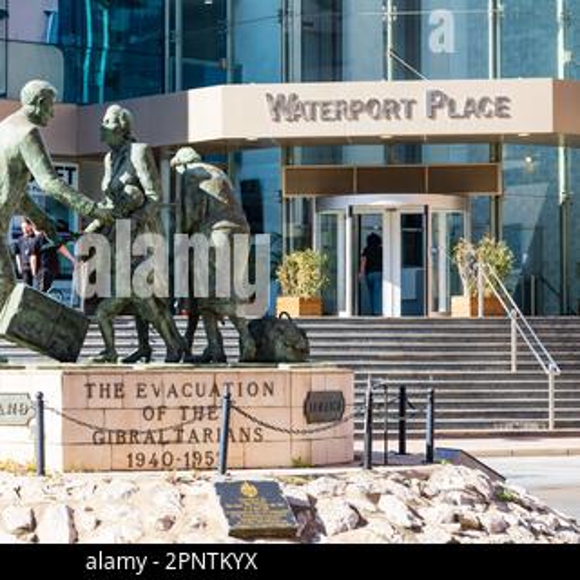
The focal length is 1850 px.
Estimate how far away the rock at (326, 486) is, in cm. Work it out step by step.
Endpoints: (305, 488), (346, 483)
Actual size: about 33.4 cm
Size in pixels = sqrt((346 - 305)^2 + (488 - 483)^2) = 41 px
Depth = focal length * actual size / size in pixels = 1850 * 33.4 / 41 = 1507.1 cm
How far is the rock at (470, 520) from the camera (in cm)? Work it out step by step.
Endpoints: (458, 520), (480, 520)
Actual size: about 17.6 cm
Size in pixels = 480 - 458 = 22 px
Depth = focal length * actual size / size in pixels = 1850 * 17.6 / 22 = 1480.0 cm
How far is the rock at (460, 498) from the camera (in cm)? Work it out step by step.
Endpoints: (438, 496), (482, 499)
Actual size: about 36.3 cm
Size in pixels = sqrt((482 - 438)^2 + (499 - 496)^2) = 44 px
Depth = focal length * actual size / size in pixels = 1850 * 36.3 / 44 = 1526.2 cm
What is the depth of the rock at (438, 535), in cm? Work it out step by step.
Endpoints: (417, 536), (454, 537)
Actual size: about 28.5 cm
Size in pixels = sqrt((454 - 417)^2 + (537 - 536)^2) = 37 px
Depth = focal length * actual size / size in pixels = 1850 * 28.5 / 37 = 1425.0 cm
